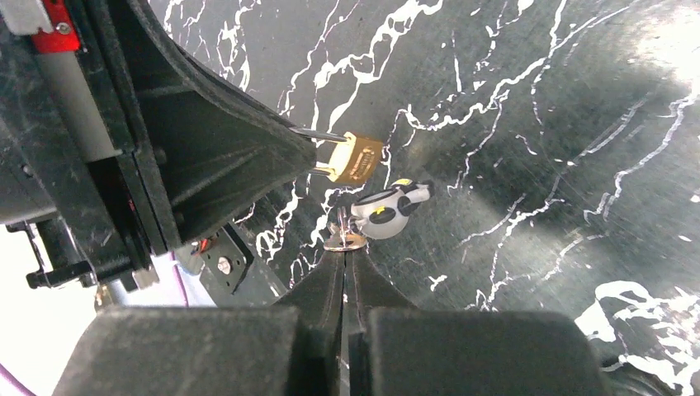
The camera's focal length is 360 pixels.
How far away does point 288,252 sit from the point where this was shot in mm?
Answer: 322 mm
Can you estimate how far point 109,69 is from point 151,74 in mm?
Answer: 14 mm
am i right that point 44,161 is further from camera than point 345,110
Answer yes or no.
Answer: no
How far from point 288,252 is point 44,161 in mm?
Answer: 245 mm
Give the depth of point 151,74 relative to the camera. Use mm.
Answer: 101 mm
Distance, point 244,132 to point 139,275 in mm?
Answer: 64 mm
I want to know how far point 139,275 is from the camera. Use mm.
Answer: 115 mm
